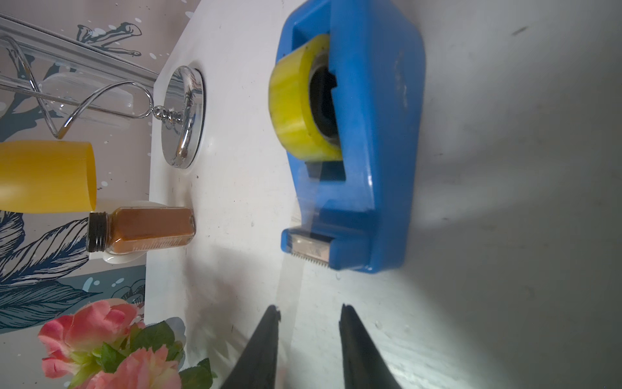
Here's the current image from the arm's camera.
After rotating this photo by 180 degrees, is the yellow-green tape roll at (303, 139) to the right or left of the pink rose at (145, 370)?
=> left
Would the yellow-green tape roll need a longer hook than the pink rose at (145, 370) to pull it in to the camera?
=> no
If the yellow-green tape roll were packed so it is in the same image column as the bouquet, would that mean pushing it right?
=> no
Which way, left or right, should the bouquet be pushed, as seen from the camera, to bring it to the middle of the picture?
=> right
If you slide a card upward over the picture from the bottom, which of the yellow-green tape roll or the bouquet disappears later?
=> the yellow-green tape roll
